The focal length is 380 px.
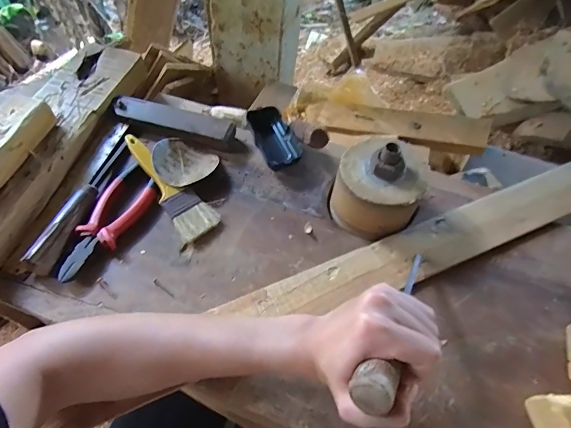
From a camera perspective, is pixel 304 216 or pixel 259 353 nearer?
pixel 259 353

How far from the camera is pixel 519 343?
425mm

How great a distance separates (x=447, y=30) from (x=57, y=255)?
2665 mm

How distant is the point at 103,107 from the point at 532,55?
5.228 ft

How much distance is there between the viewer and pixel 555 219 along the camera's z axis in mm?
509

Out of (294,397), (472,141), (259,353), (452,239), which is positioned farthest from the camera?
(472,141)

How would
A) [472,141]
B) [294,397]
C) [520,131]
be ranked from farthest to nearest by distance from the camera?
[520,131] → [472,141] → [294,397]

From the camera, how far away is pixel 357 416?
0.906 ft

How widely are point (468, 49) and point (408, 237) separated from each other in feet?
5.718

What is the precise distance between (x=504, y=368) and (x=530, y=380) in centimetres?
2.4

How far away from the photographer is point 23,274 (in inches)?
16.89

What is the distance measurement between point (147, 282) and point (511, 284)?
1.370 ft

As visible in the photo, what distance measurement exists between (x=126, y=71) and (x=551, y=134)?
1.487 metres

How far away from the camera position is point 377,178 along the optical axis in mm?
449

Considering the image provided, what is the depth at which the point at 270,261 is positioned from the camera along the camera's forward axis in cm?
46.3

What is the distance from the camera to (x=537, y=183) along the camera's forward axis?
1.769ft

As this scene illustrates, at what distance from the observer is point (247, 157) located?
547 millimetres

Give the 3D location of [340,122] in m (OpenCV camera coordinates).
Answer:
(0.094, -0.160, 0.685)

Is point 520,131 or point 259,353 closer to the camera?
point 259,353

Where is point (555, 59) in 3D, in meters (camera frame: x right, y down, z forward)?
(0.942, -0.544, 1.440)

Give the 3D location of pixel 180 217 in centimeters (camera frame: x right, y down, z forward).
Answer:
(-13.1, 0.4, 46.7)

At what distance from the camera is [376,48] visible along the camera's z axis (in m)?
2.315
